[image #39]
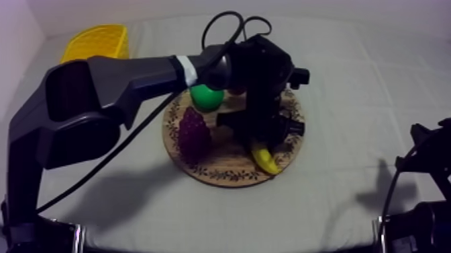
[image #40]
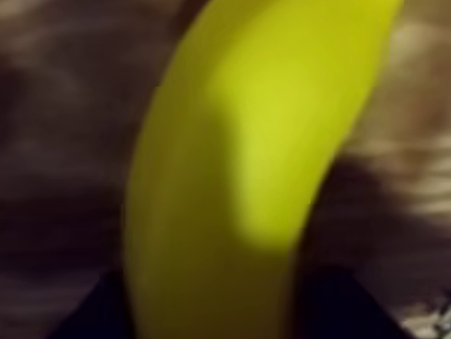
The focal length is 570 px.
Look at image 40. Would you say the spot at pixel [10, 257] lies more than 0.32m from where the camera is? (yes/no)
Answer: no
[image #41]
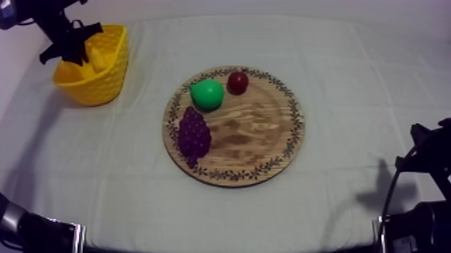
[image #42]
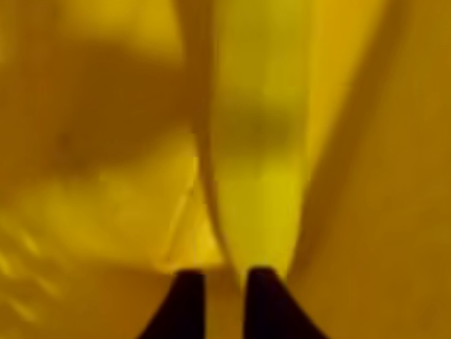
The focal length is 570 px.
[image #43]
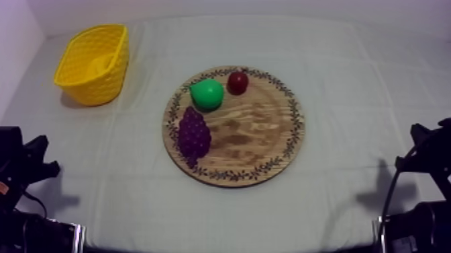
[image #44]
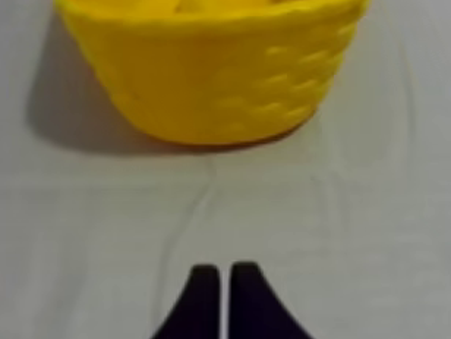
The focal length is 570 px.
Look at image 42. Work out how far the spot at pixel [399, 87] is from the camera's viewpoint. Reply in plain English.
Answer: Around 0.229m.
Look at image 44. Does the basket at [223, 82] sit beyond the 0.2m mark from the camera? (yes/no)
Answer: yes
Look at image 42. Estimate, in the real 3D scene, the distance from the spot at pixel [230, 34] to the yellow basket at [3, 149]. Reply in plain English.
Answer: About 0.102m apart.
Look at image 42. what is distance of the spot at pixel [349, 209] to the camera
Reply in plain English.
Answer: Roughly 0.238m from the viewpoint.
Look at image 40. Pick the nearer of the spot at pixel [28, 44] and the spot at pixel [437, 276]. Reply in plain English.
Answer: It's the spot at pixel [28, 44].
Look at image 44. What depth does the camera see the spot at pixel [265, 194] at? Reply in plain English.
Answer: The spot at pixel [265, 194] sits about 0.355m away.
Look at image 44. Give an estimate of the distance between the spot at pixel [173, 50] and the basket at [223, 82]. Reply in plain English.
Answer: It comes to 0.037m.
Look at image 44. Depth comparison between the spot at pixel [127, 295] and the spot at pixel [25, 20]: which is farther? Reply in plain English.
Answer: The more distant is the spot at pixel [25, 20].
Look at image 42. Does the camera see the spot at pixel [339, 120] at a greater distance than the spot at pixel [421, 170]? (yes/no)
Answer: yes
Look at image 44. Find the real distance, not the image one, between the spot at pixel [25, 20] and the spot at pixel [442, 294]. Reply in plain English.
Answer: Around 0.422m.
